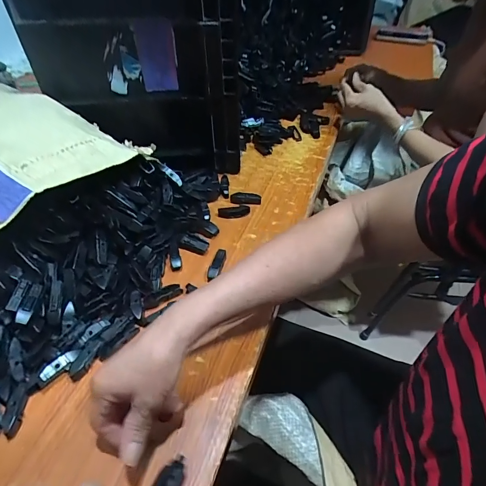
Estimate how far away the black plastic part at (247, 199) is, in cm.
60.5
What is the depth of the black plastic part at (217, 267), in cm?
50.6
